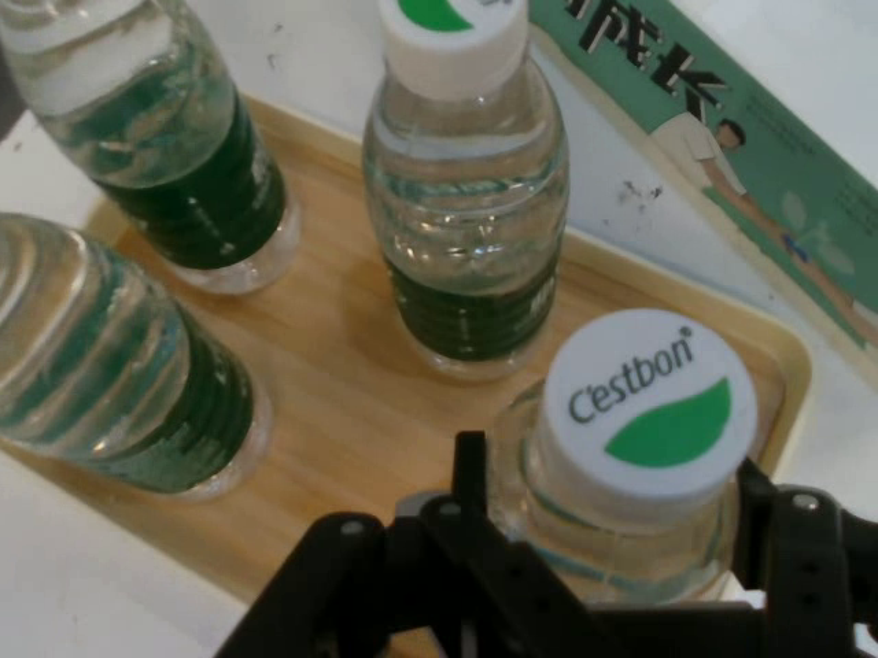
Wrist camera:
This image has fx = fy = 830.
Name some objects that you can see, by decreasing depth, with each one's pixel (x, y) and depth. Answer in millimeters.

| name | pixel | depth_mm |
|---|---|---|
| wooden tray | [362, 425] | 341 |
| green book | [764, 174] | 319 |

